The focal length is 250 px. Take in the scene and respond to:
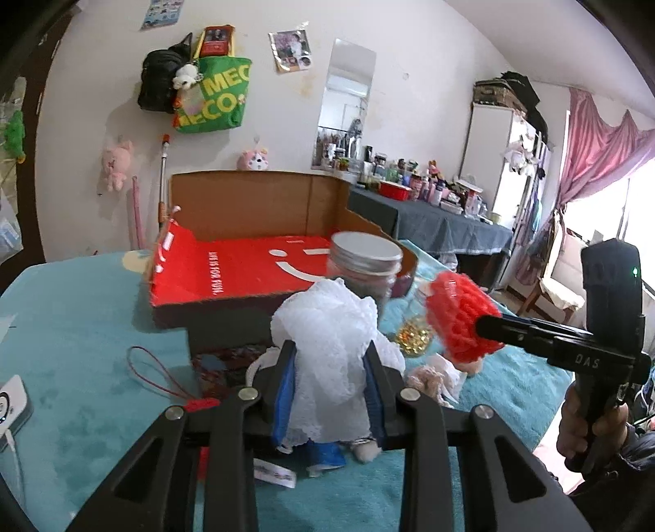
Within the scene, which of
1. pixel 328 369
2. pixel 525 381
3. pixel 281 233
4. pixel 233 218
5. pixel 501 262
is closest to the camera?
pixel 328 369

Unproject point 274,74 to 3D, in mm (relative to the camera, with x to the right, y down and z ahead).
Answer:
(-281, -1108, 959)

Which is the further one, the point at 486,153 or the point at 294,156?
the point at 486,153

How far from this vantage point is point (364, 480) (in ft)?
0.47

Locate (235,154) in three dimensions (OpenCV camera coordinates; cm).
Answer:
(-48.7, -68.1, 112.4)

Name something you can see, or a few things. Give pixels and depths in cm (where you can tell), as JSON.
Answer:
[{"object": "cluttered dark table", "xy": [430, 213], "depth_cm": 104.1}, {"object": "red cord", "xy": [159, 376]}, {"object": "metal-lidded jar", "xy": [364, 261], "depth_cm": 17.7}, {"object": "open cardboard box", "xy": [245, 261], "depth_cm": 40.3}, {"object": "white foam net", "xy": [328, 327]}]

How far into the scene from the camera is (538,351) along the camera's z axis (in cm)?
12.6

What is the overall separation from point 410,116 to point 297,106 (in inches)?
31.98

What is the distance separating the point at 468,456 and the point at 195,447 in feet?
0.28

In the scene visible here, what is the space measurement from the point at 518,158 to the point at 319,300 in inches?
78.93

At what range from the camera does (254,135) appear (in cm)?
111.3

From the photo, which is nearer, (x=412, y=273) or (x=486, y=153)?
(x=412, y=273)

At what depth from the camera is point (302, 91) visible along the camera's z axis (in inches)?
42.23

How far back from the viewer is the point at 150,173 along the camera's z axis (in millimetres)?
951

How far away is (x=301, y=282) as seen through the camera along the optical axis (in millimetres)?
376

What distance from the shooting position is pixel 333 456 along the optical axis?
14.9 cm

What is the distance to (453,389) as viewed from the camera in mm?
222

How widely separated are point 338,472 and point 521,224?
246.1 centimetres
